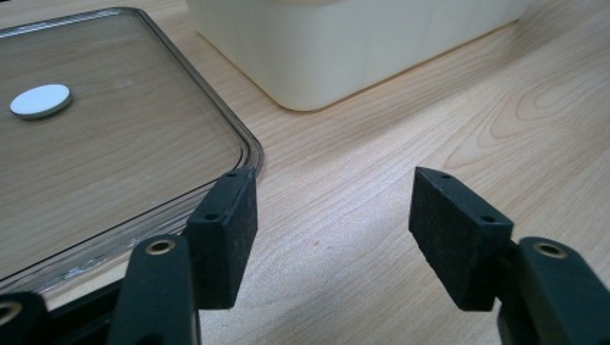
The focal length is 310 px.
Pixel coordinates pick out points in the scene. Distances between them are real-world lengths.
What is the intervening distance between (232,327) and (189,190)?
0.075m

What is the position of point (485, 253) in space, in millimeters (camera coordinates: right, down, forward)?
(40, 18, 69)

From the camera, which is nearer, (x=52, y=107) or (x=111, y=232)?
(x=111, y=232)

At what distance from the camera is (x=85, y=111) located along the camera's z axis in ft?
0.699

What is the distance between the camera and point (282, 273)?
0.136 meters

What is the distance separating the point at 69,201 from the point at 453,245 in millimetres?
181

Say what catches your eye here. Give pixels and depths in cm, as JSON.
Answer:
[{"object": "cream box wall", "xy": [346, 49], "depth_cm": 18.5}]

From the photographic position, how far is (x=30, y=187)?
0.168m

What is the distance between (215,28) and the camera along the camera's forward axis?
9.54 inches

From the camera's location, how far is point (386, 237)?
0.485 feet

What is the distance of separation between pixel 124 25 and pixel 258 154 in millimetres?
237

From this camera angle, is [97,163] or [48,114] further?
[48,114]

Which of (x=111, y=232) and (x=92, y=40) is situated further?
(x=92, y=40)

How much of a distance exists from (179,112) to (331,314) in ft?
0.531

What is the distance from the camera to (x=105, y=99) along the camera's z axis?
222 millimetres

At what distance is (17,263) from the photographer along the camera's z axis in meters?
0.139

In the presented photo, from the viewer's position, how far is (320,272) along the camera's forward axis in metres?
0.137

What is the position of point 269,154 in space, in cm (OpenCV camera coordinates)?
(-2.1, -1.1, 18.5)
